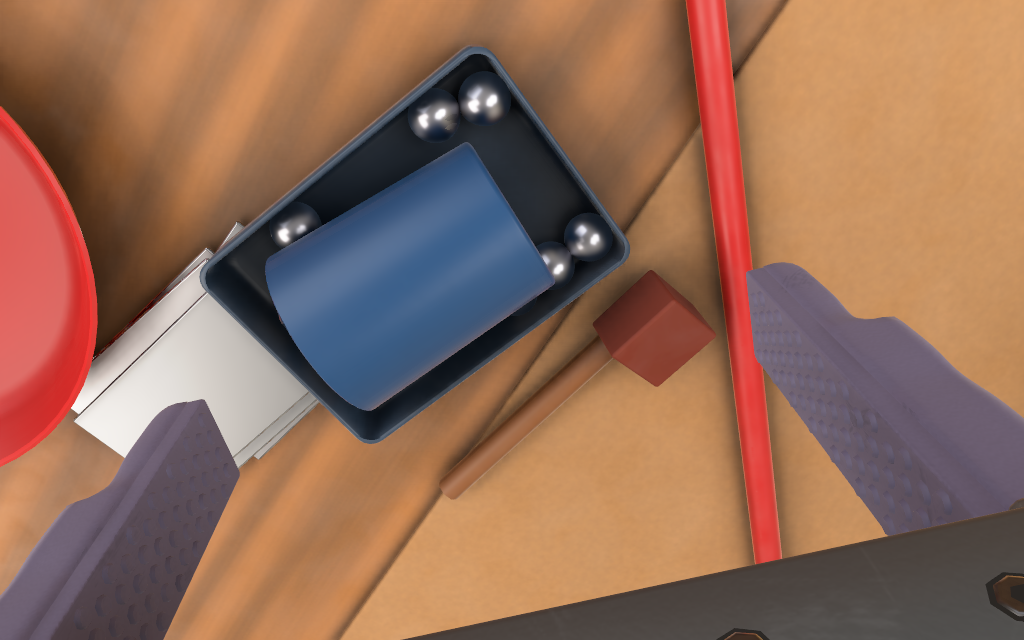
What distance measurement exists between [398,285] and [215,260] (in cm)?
10.2

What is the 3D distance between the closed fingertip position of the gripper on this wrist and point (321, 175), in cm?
22.7

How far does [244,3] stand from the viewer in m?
0.356

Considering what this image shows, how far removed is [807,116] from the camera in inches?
15.12

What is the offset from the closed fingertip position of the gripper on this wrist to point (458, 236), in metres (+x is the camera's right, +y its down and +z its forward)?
(-0.017, -0.048, 0.166)

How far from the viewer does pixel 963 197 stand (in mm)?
406

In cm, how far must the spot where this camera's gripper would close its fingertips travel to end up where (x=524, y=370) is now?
29.6

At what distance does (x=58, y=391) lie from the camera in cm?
39.7

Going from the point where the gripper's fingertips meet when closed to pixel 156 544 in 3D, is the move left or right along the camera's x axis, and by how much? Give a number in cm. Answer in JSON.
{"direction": "left", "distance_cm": 5.3}

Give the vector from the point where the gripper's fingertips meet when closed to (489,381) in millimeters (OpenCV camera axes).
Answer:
(-7, 26, 297)

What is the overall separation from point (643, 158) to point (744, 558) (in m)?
0.290

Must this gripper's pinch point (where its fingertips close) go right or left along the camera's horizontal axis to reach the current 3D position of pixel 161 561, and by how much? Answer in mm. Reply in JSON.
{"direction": "left", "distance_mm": 52}

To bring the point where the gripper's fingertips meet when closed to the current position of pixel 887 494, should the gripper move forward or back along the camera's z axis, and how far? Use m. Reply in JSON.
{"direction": "back", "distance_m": 0.052}

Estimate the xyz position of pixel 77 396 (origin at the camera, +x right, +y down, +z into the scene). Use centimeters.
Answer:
(-22.6, 4.0, 38.5)

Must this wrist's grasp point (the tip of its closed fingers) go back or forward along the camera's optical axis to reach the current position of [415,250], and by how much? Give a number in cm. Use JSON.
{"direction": "forward", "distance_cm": 16.7}

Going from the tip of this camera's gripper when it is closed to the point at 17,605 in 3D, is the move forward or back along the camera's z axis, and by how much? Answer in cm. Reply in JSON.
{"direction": "back", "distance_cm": 5.0}

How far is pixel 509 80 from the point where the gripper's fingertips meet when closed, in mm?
224

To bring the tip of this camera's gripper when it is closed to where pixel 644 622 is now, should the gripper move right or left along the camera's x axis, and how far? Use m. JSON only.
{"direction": "right", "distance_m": 0.017}

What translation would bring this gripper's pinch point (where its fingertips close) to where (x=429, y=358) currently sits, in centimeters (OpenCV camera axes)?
(-3.2, 0.6, 19.2)

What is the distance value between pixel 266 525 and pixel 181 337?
0.492 ft
